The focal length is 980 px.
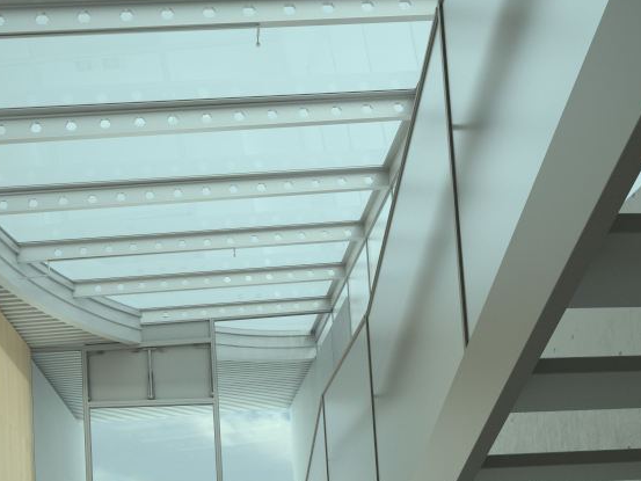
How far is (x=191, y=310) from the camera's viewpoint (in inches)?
631

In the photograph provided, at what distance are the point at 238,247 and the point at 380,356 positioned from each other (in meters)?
9.17

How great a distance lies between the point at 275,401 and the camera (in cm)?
1566

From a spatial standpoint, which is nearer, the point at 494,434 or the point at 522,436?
the point at 494,434

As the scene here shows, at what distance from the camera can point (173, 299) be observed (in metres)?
15.6

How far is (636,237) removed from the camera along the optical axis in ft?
6.36

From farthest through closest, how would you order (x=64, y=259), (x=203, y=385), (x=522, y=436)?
1. (x=203, y=385)
2. (x=64, y=259)
3. (x=522, y=436)

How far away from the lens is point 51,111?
30.9 ft

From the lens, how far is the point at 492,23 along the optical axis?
2.45 metres

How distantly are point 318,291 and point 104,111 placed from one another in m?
7.02

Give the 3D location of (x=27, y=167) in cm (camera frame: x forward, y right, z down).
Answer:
(1048, -292, -67)

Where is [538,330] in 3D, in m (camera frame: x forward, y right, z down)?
(2.05, 0.45, 0.18)

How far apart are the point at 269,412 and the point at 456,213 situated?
1321cm

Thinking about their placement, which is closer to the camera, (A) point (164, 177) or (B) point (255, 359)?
(A) point (164, 177)

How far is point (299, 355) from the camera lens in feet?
52.4

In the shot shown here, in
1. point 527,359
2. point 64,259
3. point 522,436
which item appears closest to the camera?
point 527,359

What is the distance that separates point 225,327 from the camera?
52.5ft

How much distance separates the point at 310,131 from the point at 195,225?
2695 millimetres

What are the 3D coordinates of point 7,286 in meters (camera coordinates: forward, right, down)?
(12.20, -3.74, 0.57)

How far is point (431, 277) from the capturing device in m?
3.00

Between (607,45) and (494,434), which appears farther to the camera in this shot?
(494,434)

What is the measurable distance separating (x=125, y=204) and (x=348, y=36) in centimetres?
344

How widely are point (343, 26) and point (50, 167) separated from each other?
3.58 m
